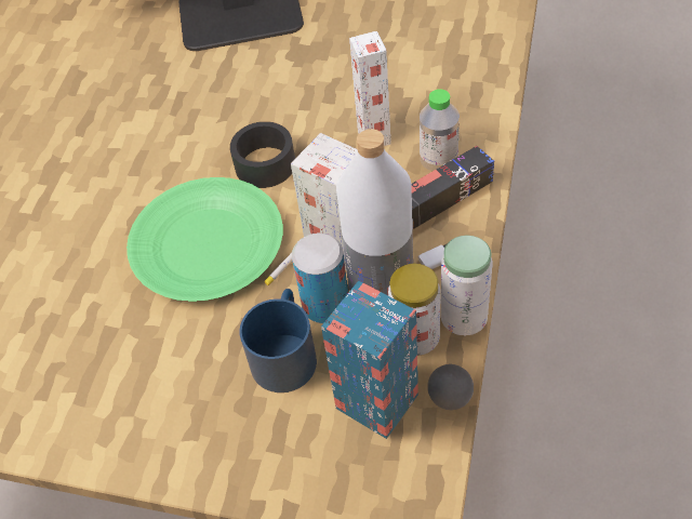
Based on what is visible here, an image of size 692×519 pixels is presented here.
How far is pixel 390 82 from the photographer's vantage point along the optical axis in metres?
1.500

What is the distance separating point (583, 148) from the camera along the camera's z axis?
252.6cm

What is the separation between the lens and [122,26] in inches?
65.00

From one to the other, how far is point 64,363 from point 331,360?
408mm

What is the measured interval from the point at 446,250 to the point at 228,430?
35.6cm

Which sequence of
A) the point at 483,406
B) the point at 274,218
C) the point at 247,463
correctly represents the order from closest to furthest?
the point at 247,463 → the point at 274,218 → the point at 483,406

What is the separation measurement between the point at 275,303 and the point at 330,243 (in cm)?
10.4

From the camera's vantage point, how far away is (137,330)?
123.6 centimetres

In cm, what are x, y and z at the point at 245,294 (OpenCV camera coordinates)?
(-14.1, 5.0, 125.9)

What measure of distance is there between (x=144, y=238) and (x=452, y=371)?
511 mm

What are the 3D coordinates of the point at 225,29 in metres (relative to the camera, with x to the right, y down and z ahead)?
(-0.217, -0.414, 1.605)

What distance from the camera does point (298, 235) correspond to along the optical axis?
1.317m

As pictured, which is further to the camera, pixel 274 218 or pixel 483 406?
pixel 483 406

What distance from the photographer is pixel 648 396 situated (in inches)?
80.91

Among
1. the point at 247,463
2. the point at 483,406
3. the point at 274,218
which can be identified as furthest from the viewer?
the point at 483,406

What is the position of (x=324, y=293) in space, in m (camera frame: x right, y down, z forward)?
(-0.027, 0.044, 1.159)

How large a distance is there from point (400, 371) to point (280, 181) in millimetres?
453

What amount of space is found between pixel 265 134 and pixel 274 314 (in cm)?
36.2

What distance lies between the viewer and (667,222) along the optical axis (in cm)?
234.9

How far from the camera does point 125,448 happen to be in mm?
1128

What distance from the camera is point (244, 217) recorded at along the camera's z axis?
1.338 meters

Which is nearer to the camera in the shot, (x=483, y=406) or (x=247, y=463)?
(x=247, y=463)
